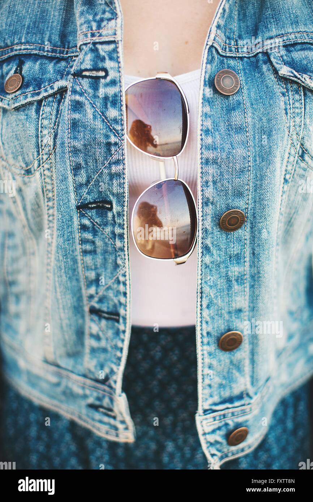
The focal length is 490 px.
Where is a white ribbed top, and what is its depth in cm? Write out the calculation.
Position in the image: (156, 276)
Endpoints: (160, 327), (178, 76)
Apparent size = √((178 − 160)² + (327 − 76)²) = 252 px
True size ≈ 20.1 cm
Distance = focal length × true size / apparent size = 490 × 20.1 / 252 = 39.1 cm
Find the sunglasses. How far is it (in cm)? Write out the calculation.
Position in the image: (167, 194)
Endpoints: (155, 77), (168, 259)
Apparent size = √((168 − 155)² + (259 − 77)²) = 182 px
True size ≈ 13.0 cm
Distance = focal length × true size / apparent size = 490 × 13.0 / 182 = 35.0 cm
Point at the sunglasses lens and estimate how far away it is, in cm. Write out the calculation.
Position in the image: (164, 220)
Endpoints: (159, 257), (171, 179)
Apparent size = √((171 − 159)² + (257 − 179)²) = 79 px
True size ≈ 5.7 cm
Distance = focal length × true size / apparent size = 490 × 5.7 / 79 = 35.4 cm
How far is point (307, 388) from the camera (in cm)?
47.7
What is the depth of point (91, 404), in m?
0.404
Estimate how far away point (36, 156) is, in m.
0.358
